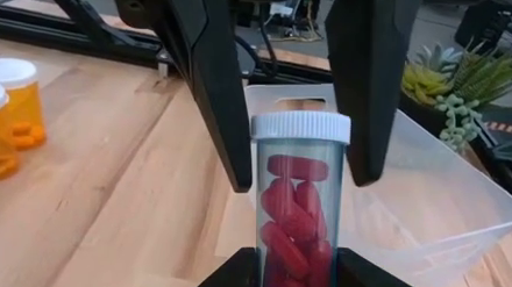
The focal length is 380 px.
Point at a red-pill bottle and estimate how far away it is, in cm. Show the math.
Location: (303, 137)
Edges: (257, 235), (336, 235)
Apparent size = 336 - 257 = 79 px
Actual size ≈ 2.1 cm
Depth = focal length × actual size / apparent size = 380 × 2.1 / 79 = 10.1 cm
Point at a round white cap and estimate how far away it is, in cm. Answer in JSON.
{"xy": [13, 72], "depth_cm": 29.9}
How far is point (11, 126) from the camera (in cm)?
29.3
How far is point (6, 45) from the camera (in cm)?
48.7
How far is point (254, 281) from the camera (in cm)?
8.9
